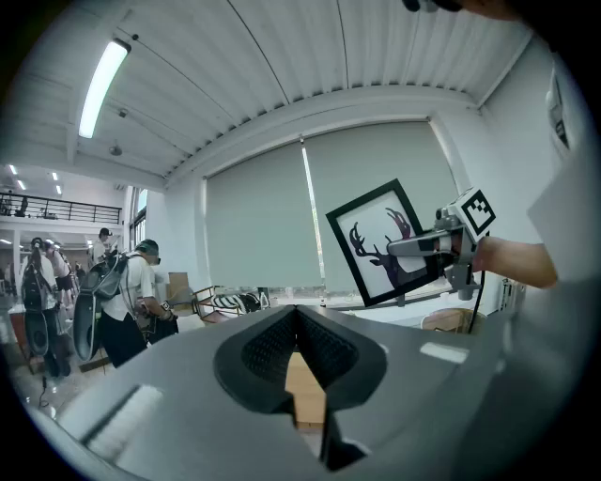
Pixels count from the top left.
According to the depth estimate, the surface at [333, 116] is 1.34 m from the camera.
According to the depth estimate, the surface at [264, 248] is 1.73 m from the camera.
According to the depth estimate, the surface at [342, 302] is 1.62 m from the camera.
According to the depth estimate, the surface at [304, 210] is 1.59 m from the camera.
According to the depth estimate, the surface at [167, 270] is 2.15 m from the camera.
